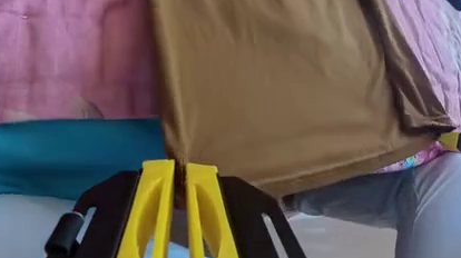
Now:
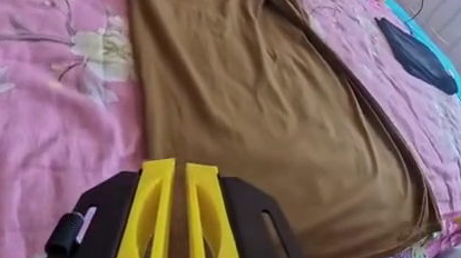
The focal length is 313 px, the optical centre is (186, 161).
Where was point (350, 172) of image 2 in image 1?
[354, 56]
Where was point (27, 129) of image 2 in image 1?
out of view
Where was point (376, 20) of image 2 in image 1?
out of view
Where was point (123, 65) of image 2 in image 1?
out of view
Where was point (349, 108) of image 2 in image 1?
out of view
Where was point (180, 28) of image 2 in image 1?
out of view
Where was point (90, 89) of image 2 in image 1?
out of view
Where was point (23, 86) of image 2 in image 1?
out of view
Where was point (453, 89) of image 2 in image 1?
out of view
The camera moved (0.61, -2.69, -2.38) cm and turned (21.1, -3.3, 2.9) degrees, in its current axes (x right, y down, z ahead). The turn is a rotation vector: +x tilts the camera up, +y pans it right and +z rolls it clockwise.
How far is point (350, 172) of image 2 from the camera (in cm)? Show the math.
In image 1: (354, 56)
Lens distortion: too large to triangulate
Depth ≈ 35.9 cm
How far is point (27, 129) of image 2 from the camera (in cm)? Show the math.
In image 1: out of view, so can't triangulate
Depth ≈ 24.8 cm
